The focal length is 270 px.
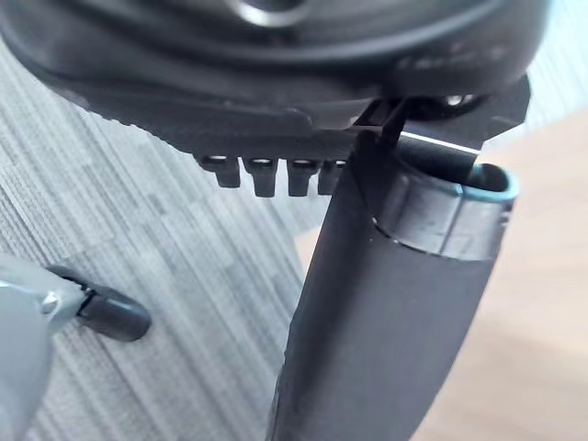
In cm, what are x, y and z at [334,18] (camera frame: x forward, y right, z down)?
(3.7, 0.4, -2.9)

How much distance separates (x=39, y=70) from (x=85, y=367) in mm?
600

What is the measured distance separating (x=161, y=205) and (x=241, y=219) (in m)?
0.167

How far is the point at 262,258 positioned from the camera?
649mm

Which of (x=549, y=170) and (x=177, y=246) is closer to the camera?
(x=549, y=170)

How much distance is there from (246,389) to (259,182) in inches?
22.23

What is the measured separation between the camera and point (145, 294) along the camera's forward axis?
1.742 feet

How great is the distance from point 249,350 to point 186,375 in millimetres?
127

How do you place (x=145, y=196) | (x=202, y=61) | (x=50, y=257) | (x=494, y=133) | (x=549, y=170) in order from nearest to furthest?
(x=202, y=61) < (x=494, y=133) < (x=549, y=170) < (x=50, y=257) < (x=145, y=196)

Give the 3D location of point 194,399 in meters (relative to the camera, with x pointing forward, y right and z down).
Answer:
(0.534, -0.214, 0.318)

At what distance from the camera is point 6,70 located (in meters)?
0.493

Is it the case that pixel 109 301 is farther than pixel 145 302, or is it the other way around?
pixel 145 302

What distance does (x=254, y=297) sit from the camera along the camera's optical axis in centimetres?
62.3

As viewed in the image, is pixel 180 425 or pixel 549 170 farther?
pixel 180 425

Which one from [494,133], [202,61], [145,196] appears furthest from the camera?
[145,196]

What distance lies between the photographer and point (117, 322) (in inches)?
18.91

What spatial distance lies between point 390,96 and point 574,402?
35.2cm

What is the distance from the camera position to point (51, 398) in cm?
44.4

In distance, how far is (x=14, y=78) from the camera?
19.55 inches

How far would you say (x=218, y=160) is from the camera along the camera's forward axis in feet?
0.371

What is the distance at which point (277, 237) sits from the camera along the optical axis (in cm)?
67.7

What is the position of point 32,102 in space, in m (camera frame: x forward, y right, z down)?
(0.505, -0.508, -0.248)

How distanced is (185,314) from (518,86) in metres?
0.604
